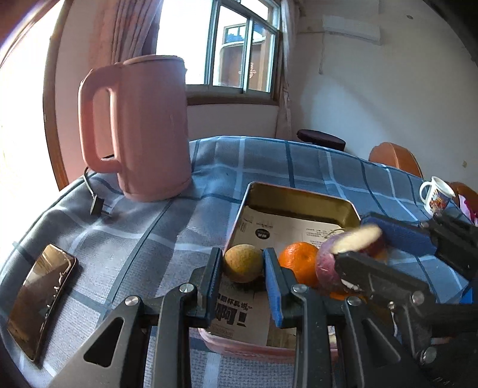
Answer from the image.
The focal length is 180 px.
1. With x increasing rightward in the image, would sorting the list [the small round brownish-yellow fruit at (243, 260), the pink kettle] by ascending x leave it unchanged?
no
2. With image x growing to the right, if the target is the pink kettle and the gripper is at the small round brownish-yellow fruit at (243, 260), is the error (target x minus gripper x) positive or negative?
negative
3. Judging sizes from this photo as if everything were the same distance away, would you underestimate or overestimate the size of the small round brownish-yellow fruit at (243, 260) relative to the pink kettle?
overestimate
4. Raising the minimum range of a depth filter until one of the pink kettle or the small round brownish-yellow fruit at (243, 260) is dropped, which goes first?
the small round brownish-yellow fruit
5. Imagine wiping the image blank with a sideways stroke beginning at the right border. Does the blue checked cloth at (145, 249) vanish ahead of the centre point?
no
